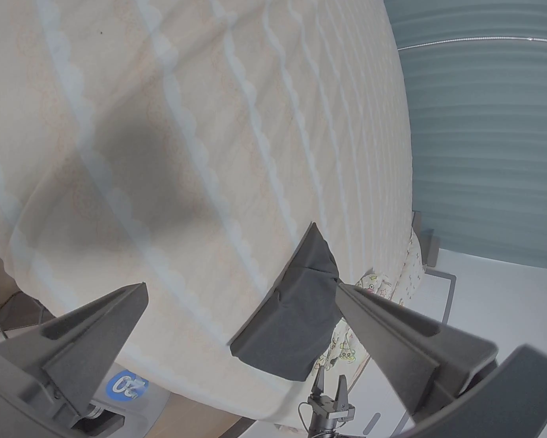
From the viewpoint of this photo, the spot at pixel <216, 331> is 216 millimeters away.
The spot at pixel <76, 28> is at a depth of 60 millimeters.
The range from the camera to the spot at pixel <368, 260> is 626 millimeters.
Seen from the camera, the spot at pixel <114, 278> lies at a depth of 126 millimeters.
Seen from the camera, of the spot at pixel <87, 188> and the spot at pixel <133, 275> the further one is the spot at pixel <133, 275>.
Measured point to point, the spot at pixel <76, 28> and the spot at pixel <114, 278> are 187 millimeters apart.
